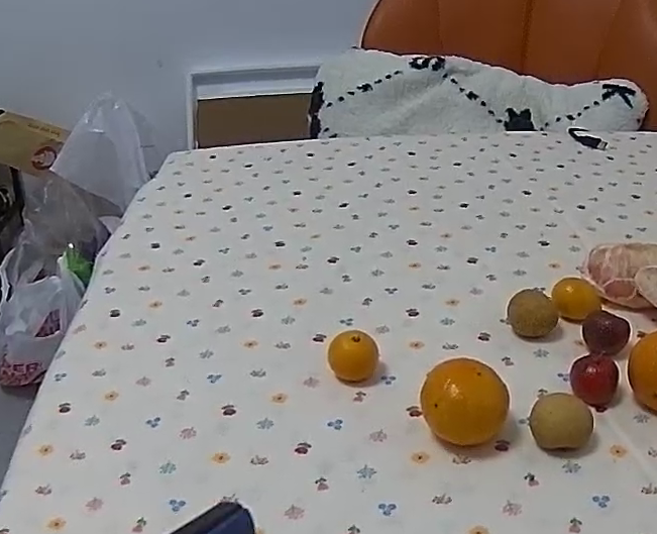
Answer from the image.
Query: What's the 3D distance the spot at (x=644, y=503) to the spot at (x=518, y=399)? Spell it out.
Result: Nine centimetres
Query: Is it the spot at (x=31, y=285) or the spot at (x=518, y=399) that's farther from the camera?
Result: The spot at (x=31, y=285)
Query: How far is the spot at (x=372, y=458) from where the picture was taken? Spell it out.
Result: Thirty-two centimetres
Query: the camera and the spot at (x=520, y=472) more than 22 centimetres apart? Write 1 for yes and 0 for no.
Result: 1
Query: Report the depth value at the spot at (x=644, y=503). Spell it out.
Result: Twenty-eight centimetres
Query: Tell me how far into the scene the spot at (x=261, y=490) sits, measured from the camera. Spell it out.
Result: Thirty-one centimetres
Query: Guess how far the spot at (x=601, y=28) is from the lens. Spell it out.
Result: One hundred three centimetres
